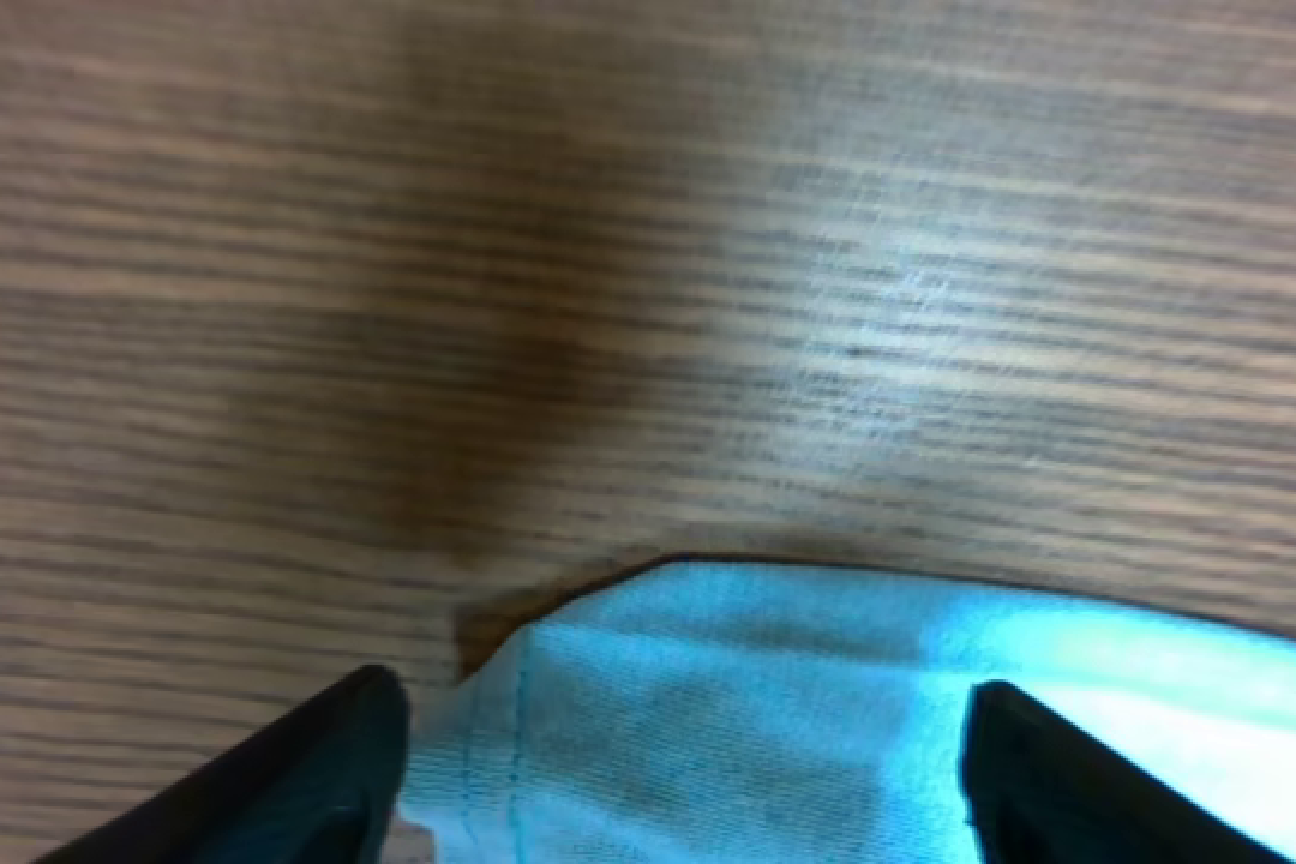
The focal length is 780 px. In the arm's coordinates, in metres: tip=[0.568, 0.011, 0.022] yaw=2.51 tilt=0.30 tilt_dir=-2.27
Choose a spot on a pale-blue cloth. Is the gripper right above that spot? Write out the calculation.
Pale-blue cloth: at (706, 721)
Going straight down, the gripper lands at: (681, 638)
Offset right in the picture ≈ 0.004 m
Offset up in the picture ≈ -0.013 m
Picture right, in the arm's axes = (cos(yaw), sin(yaw)) = (cos(2.51), sin(2.51)) = (-0.807, 0.590)
Picture up, in the arm's axes = (-sin(yaw), cos(yaw)) = (-0.590, -0.807)
Move = offset right × picture right + offset up × picture up = 0.004 × (-0.807, 0.590) + (-0.013) × (-0.590, -0.807) = (0.004, 0.013) m
Goal = tip + move = (0.568, 0.011) + (0.004, 0.013) = (0.572, 0.024) m
Distance to move = √(0.004² + 0.013²) = 0.014 m
Lined up (within 0.02 m)? 0.014 < 0.02, so yes
